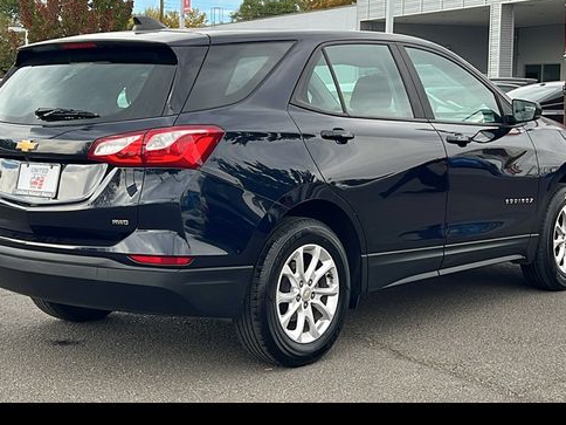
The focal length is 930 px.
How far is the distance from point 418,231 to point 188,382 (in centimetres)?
164

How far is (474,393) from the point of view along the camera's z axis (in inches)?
170

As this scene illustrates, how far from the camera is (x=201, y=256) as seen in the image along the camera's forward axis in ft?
14.1

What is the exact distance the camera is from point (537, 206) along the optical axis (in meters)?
6.34

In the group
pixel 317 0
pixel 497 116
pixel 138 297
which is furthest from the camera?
pixel 317 0

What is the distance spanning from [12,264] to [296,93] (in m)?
1.67

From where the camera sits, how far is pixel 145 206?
422 centimetres

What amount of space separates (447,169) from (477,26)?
1551 inches

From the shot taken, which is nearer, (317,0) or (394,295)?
(394,295)

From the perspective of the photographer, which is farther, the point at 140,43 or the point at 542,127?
the point at 542,127

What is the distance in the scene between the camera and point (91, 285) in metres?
4.30

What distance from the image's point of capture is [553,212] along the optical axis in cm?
646

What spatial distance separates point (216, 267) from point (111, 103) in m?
0.94

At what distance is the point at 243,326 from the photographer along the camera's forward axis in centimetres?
454

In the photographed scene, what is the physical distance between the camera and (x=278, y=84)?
475cm

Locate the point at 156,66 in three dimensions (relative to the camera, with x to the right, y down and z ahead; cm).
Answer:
(-62, -71, 450)

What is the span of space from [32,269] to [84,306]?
0.31 meters

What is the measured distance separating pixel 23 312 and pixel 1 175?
1559 millimetres

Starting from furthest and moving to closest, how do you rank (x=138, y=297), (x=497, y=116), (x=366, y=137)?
1. (x=497, y=116)
2. (x=366, y=137)
3. (x=138, y=297)

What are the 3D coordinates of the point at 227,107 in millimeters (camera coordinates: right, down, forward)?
(-270, -512, 4499)

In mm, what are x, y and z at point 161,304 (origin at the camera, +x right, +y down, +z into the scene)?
(-559, 426, 4291)

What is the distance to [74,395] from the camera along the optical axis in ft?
14.1

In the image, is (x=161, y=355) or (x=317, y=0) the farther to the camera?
(x=317, y=0)
